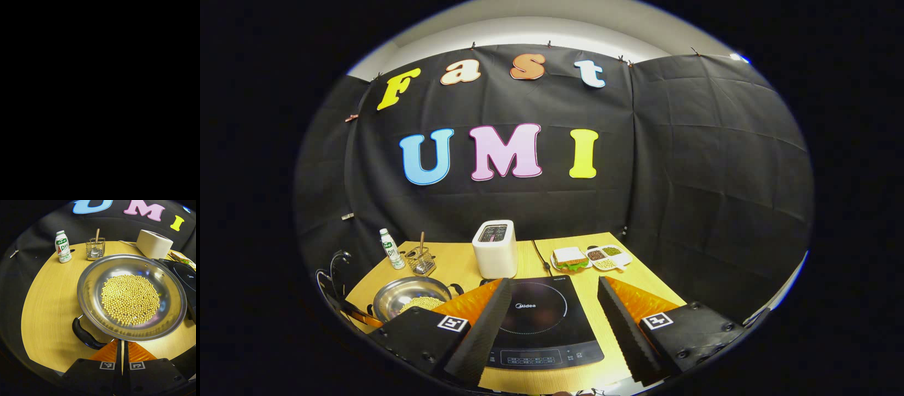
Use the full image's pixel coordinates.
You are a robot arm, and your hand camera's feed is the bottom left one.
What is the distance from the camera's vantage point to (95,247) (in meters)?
0.31

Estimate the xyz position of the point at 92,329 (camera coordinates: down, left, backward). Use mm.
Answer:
(86, 16, -203)

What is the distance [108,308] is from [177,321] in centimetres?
16.0

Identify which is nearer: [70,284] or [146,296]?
[146,296]

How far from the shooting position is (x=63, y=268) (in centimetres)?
35.8

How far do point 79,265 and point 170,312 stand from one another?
0.39m

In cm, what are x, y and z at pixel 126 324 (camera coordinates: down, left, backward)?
(6.7, -6.1, -17.7)

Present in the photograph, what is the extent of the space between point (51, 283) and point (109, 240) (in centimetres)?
59.3

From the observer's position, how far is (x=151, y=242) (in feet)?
0.91

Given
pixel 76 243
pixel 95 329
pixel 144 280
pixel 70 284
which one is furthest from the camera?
pixel 76 243

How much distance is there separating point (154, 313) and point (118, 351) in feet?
0.50

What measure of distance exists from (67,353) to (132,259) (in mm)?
345

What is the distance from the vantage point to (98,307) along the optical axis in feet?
0.65

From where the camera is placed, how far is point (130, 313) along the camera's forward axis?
0.19 metres

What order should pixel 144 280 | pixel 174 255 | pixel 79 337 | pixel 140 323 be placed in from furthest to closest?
pixel 174 255 → pixel 144 280 → pixel 140 323 → pixel 79 337

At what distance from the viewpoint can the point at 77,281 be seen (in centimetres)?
30.4

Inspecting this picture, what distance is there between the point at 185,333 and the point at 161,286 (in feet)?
0.65

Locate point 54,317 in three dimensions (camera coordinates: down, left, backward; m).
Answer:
(0.060, 0.132, -0.230)

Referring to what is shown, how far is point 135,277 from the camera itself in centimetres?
24.3

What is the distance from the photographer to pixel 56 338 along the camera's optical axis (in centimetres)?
19.5

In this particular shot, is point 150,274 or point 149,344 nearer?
point 149,344

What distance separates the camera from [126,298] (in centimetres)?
21.4
